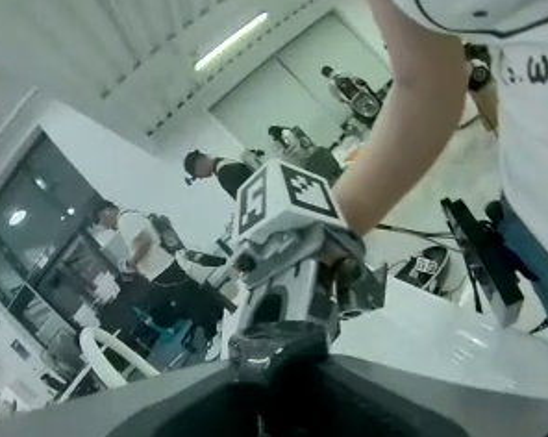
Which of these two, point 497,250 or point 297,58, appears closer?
point 497,250

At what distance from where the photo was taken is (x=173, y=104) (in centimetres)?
394.7

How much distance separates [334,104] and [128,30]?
136.27 inches

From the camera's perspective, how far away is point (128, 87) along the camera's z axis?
271.3 centimetres

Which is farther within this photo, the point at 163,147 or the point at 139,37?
the point at 163,147

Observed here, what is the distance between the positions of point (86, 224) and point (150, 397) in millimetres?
5139

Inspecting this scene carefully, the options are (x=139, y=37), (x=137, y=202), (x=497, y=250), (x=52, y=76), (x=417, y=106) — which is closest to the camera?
(x=497, y=250)

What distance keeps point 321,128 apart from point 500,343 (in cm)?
477.2

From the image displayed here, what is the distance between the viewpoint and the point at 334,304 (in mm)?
192

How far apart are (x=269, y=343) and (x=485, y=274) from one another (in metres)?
0.21

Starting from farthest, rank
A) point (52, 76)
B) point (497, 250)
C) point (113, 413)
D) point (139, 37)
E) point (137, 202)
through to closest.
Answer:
point (137, 202), point (139, 37), point (52, 76), point (497, 250), point (113, 413)

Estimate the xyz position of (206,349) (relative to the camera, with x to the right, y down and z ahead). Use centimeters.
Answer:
(-62.7, 120.6, 238.8)

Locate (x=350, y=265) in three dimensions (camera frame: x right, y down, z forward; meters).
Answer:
(0.062, 0.038, 0.217)

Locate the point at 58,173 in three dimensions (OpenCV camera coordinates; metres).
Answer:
(-3.654, -0.782, 4.022)

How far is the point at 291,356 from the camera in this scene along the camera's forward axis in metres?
0.10

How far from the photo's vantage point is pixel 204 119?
428.9 centimetres

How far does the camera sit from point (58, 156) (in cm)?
400.3

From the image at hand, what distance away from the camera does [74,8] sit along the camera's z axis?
1420 mm

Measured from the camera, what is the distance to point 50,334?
3.97 metres

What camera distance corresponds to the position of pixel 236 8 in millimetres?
2850

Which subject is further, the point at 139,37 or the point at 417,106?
the point at 139,37

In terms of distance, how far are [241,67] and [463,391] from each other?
4.98 metres

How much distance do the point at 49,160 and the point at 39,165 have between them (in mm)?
207
